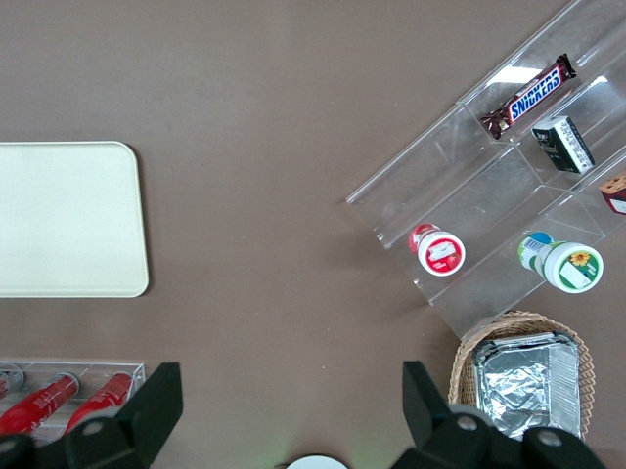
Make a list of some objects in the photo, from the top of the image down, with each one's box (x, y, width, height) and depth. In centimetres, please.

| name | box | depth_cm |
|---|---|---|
| clear plastic organizer | [347, 0, 279, 337] | 60.3 |
| clear plastic bin | [348, 107, 155, 141] | 59.2 |
| white red-lidded container | [409, 224, 57, 53] | 42.2 |
| wicker basket | [448, 311, 147, 129] | 62.0 |

